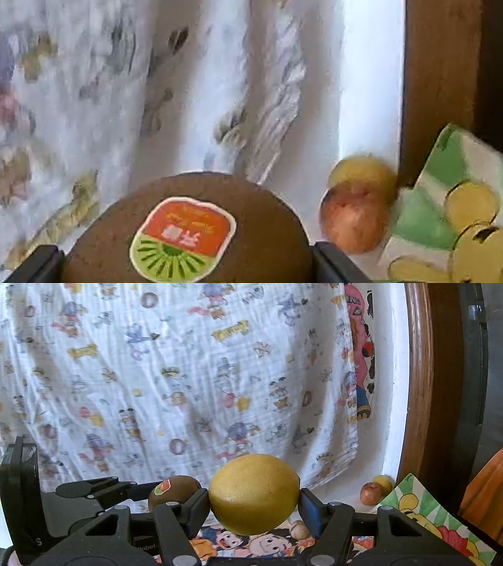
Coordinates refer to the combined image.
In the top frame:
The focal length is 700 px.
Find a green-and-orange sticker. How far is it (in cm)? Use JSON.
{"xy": [183, 241], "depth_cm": 12.9}
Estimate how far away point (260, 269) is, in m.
0.128
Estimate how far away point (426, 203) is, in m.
0.631
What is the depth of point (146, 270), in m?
0.125
